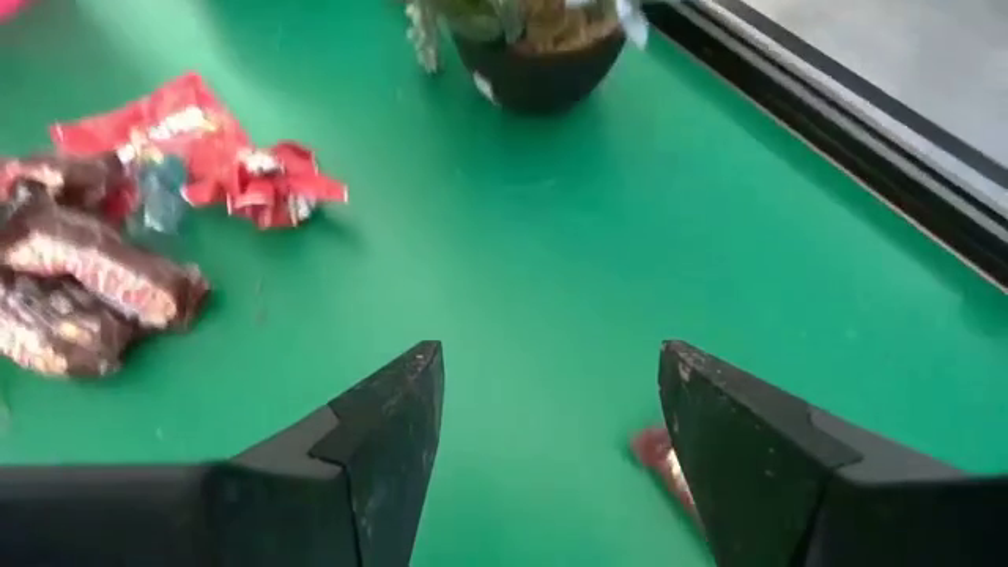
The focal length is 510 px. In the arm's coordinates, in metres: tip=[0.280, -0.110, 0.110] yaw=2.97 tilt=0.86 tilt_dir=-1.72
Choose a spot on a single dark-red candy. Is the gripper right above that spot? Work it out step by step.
Single dark-red candy: at (660, 462)
Going straight down, the gripper lands at: (535, 459)
Offset right in the image ≈ 0.052 m
Offset up in the image ≈ -0.001 m
Image right, in the arm's axes = (cos(yaw), sin(yaw)) = (cos(2.97), sin(2.97)) = (-0.985, 0.171)
Image up, in the arm's axes = (-sin(yaw), cos(yaw)) = (-0.171, -0.985)
Move = offset right · image right + offset up · image up = 0.052 · (-0.985, 0.171) + (-0.001) · (-0.171, -0.985) = (-0.051, 0.010) m
New position = tip + move = (0.280, -0.110) + (-0.051, 0.010) = (0.229, -0.100) m
Distance to move = √((-0.051)² + 0.010²) = 0.052 m
Lined up (within 0.02 m)? 0.052 ≥ 0.02, so no
